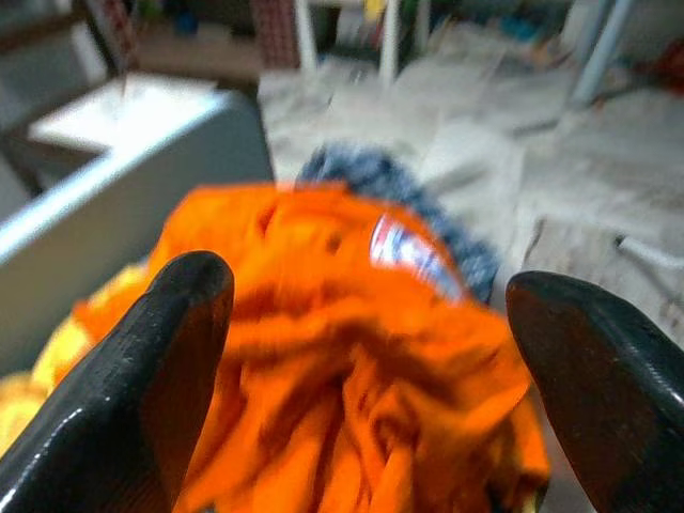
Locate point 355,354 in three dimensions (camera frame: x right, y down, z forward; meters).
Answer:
(0.005, 0.043, 0.185)

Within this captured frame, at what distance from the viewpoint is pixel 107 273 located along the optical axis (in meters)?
0.326

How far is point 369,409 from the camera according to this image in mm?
179

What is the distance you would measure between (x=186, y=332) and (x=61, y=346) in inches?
9.16

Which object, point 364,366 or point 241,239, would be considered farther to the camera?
point 241,239

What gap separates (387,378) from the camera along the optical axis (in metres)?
0.180

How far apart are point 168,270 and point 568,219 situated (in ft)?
4.163

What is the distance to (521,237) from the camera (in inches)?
44.68

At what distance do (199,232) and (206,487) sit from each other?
0.128 meters

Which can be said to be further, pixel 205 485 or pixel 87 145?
pixel 87 145

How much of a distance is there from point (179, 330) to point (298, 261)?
13.3cm

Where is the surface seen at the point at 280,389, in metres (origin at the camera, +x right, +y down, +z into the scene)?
(-0.025, 0.052, 0.168)

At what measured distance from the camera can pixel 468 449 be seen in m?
0.177

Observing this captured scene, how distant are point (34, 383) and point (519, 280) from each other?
0.810 ft

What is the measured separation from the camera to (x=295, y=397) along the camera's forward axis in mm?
173

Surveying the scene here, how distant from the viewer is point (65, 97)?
0.923m

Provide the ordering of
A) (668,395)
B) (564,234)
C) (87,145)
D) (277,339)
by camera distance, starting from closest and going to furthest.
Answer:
1. (668,395)
2. (277,339)
3. (87,145)
4. (564,234)

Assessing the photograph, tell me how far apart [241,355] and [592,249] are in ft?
3.767

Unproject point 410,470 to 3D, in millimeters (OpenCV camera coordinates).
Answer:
(26, 85, 169)

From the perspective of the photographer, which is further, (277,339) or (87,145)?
(87,145)

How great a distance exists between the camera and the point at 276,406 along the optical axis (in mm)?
168

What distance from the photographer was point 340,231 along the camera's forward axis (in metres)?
0.248

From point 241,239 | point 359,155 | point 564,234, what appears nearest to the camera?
point 241,239
